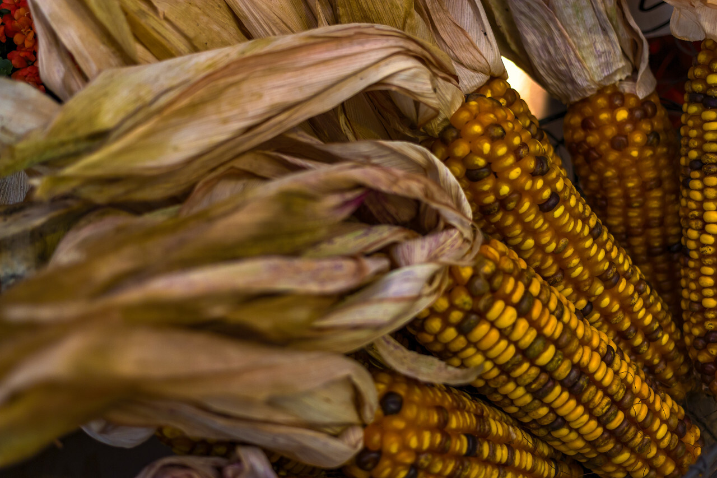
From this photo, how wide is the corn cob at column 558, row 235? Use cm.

Roughly 3.5 cm.

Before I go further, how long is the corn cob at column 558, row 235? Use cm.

Probably 15.4 cm.

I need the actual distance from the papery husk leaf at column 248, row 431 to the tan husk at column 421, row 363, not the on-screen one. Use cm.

Somewhere around 6.6 cm.

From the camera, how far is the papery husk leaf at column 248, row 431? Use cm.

That's 22.3 cm.

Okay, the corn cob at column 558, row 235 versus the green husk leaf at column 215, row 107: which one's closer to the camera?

The green husk leaf sits closer.

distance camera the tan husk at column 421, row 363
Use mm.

253 mm or so.

